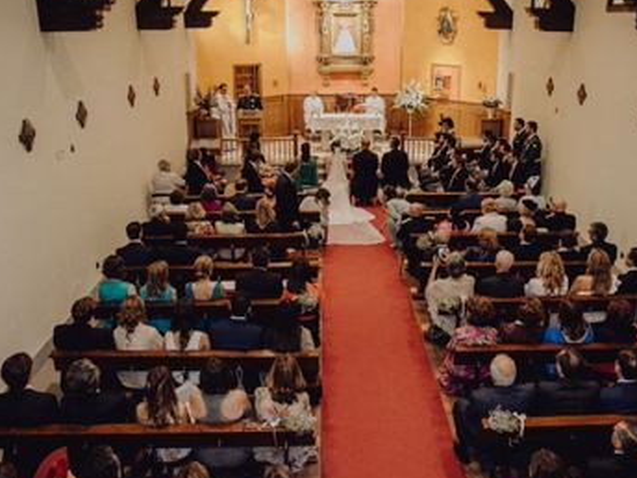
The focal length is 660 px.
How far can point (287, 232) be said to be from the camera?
8.29 meters

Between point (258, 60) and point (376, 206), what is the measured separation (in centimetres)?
744

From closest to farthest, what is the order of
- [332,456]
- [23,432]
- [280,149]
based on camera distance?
1. [23,432]
2. [332,456]
3. [280,149]

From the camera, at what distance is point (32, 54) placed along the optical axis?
638 centimetres

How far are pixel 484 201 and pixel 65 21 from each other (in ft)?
17.6

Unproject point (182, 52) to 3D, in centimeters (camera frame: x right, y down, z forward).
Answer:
(-268, -370, 1308)

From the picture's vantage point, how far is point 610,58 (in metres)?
8.70

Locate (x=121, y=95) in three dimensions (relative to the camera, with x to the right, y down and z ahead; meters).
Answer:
(-2.74, -2.01, 9.27)

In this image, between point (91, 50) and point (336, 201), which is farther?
point (336, 201)

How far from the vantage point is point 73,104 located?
24.6 ft

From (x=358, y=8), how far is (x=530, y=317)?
1410 cm

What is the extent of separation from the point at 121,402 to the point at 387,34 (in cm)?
1529

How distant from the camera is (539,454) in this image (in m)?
3.35

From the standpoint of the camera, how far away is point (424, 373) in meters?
6.18

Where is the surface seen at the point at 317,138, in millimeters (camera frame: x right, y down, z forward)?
(-6, -2522, 16357)

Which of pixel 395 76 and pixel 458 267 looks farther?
pixel 395 76

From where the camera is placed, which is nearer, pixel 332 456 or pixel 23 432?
pixel 23 432

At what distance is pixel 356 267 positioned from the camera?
895 centimetres

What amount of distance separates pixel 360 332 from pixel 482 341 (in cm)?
211

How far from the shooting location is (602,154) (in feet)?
29.5

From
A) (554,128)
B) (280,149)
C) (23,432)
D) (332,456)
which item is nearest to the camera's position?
(23,432)

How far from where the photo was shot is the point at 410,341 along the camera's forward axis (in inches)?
268

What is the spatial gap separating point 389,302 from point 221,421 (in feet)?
12.4
